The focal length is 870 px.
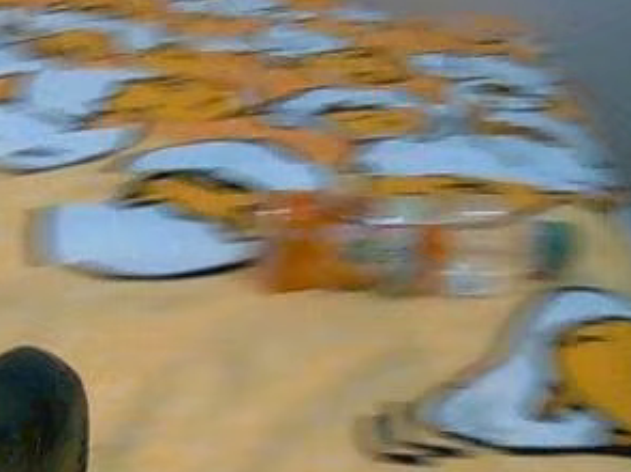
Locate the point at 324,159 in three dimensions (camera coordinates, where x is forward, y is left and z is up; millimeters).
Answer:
(660, -6, 56)

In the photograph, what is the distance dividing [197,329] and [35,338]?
7.5 cm

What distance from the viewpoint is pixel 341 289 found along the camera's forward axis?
46.7 centimetres

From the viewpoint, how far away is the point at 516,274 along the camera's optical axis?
509 mm

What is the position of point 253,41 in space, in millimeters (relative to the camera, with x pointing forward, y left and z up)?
(1035, 74, 224)

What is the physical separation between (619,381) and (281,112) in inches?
17.24

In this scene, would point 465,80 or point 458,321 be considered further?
point 465,80

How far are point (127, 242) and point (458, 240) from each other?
7.94 inches

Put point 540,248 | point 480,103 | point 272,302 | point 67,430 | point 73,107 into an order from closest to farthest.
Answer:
point 67,430 → point 272,302 → point 540,248 → point 73,107 → point 480,103

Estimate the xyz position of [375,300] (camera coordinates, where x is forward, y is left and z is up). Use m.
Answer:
(0.463, -0.031, -0.035)

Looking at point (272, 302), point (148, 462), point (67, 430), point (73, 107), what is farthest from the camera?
point (73, 107)

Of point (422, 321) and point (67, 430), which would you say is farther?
point (422, 321)

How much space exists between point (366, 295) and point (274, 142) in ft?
0.809

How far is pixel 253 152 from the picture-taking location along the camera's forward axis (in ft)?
2.121

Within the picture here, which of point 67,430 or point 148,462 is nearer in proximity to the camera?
point 67,430

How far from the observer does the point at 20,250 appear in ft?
1.515

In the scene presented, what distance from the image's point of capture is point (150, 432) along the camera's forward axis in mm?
353

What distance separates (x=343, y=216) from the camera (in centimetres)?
46.6

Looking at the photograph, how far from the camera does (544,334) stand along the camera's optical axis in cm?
45.1

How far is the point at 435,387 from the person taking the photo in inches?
15.75

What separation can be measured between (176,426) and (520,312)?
20.5cm

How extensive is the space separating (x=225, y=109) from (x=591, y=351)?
42.6 centimetres

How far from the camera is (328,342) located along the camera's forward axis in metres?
0.421
